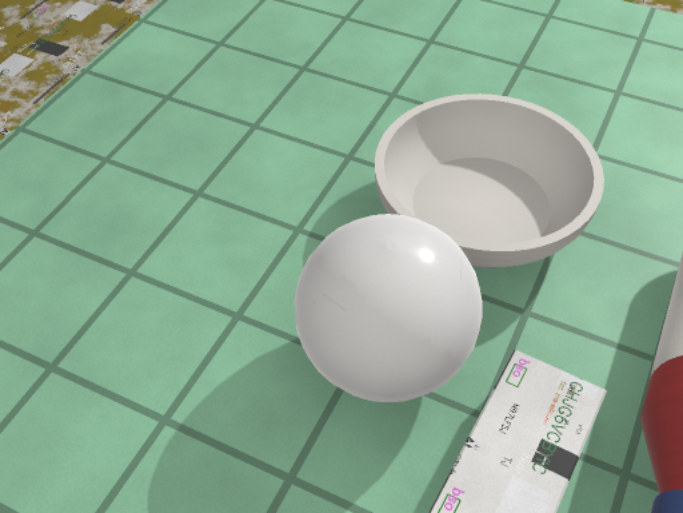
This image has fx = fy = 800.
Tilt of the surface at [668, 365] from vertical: 27°
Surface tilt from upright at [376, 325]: 40°
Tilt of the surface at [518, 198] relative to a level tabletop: 0°
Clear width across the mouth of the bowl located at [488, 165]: 8.7cm
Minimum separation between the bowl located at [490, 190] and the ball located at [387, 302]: 0.8cm
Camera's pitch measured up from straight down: 40°
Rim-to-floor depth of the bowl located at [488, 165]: 2.3cm
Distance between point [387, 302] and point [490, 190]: 12.7cm
